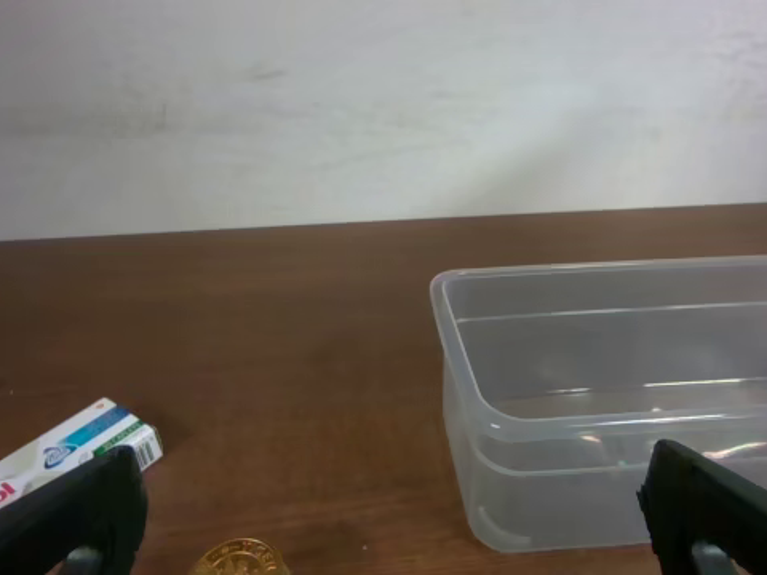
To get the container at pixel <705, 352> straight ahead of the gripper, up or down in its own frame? down
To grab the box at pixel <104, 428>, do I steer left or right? left
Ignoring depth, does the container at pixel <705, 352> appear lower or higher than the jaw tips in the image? higher
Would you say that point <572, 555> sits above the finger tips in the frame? no
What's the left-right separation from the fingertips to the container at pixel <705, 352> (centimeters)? right 21.1
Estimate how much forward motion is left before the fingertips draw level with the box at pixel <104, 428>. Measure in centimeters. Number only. 16.3
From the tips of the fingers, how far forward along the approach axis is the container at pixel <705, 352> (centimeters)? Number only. 22.9
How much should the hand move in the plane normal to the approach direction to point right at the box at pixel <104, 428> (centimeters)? left 17.2 / down 13.4
